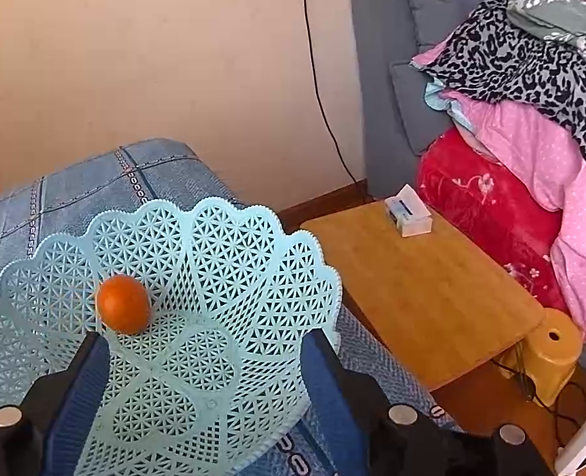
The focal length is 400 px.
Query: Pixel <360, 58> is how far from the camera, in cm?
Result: Looks like 136cm.
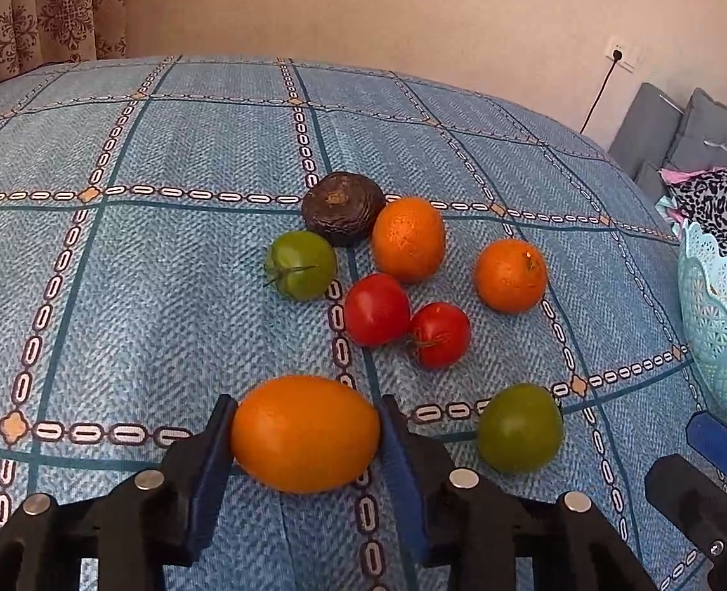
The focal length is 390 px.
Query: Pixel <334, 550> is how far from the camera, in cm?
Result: Looks like 11cm.
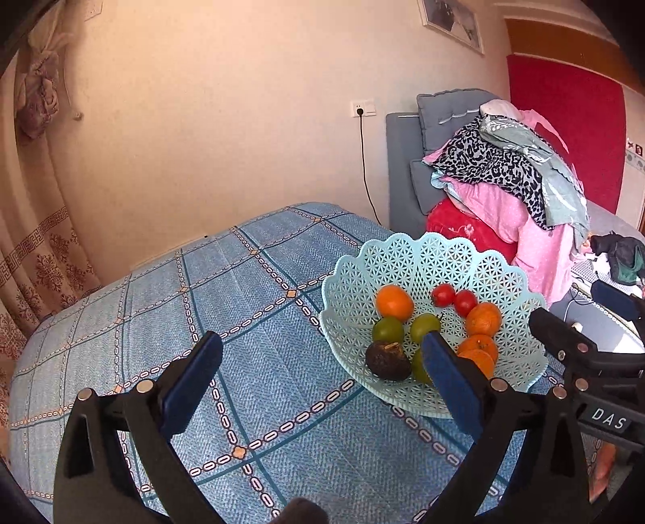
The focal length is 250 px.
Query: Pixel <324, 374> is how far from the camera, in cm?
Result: Looks like 21cm.
